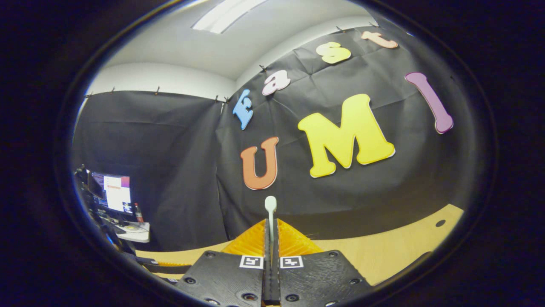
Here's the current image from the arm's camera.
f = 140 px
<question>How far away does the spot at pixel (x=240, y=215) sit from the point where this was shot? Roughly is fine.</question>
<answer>I'd estimate 82 cm.</answer>
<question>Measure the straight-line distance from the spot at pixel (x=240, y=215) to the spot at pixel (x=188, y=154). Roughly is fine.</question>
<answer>~69 cm</answer>
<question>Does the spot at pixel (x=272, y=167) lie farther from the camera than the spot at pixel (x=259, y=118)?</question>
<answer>No.</answer>
